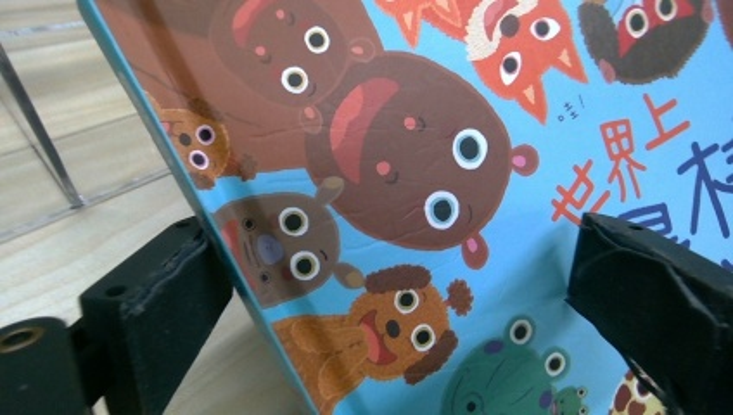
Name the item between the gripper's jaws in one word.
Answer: book
Which is closer to the camera if you compare the spot at (28, 204) and the cover at (398, 260)?
Answer: the cover at (398, 260)
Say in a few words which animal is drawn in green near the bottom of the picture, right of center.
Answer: a frog
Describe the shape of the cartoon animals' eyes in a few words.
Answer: round, like circles
Between the spot at (695, 225) and the spot at (457, 28), which is further from where the shot was taken?
Answer: the spot at (695, 225)
Can you tell how far the book at (415, 173) is from the camera?
Answer: 8.8 centimetres
